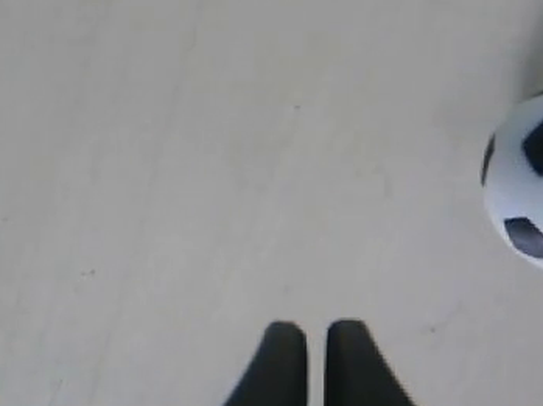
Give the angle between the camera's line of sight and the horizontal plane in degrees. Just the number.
66

